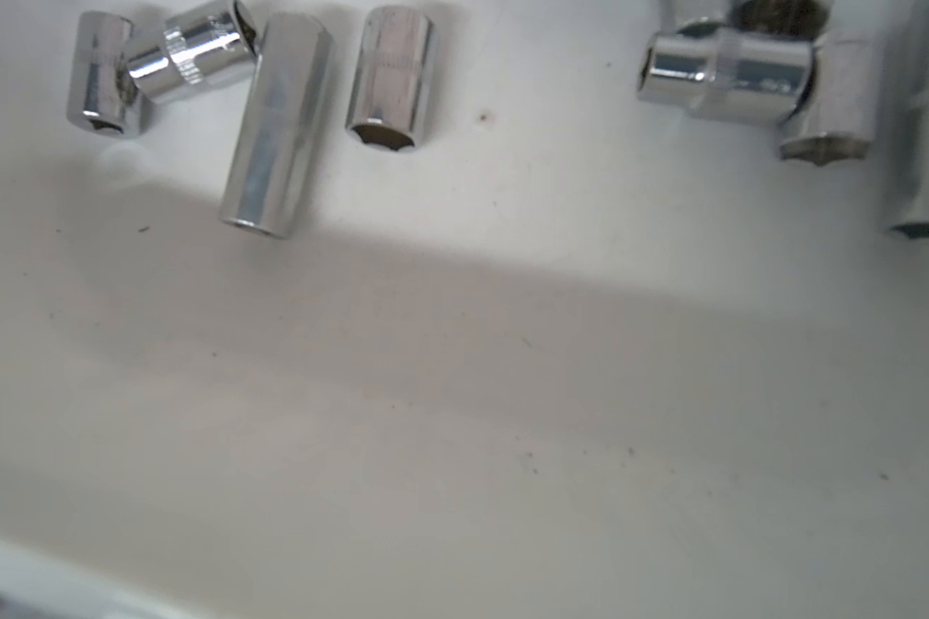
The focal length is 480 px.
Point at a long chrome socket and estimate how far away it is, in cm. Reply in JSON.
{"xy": [277, 139], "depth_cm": 11.2}
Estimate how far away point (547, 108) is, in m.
0.114
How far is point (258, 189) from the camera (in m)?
0.112
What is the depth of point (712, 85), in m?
0.102
